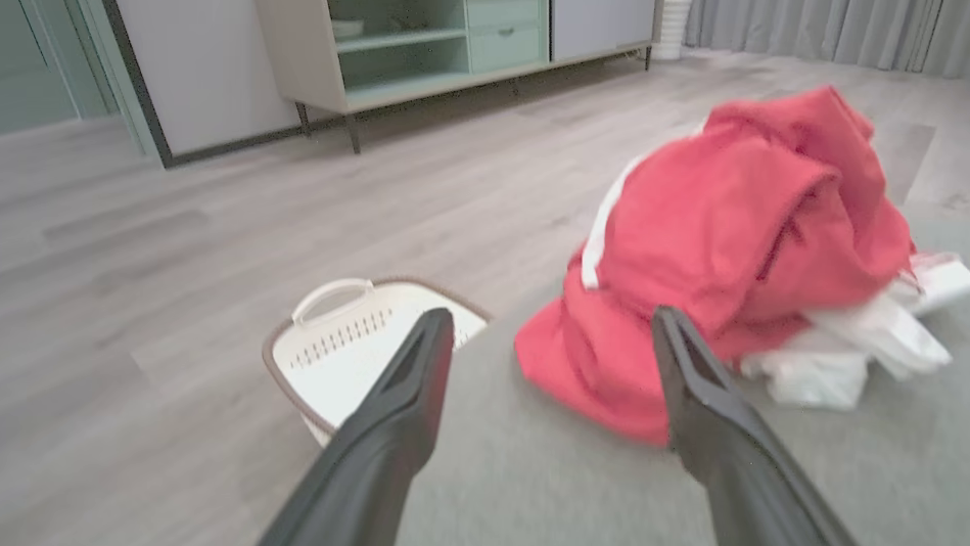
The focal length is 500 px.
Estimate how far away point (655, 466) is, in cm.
20.8
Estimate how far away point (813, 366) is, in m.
0.222
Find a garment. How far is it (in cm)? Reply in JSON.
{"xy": [756, 231], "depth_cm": 20.9}
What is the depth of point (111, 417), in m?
0.699
